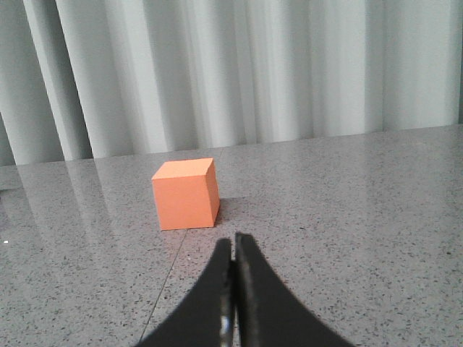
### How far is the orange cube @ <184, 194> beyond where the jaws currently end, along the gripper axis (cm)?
25.1 cm

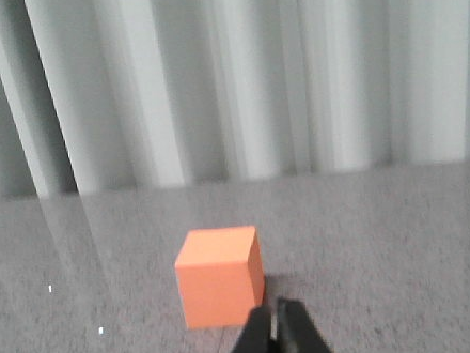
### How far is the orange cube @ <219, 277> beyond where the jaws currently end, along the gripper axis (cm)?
27.2 cm

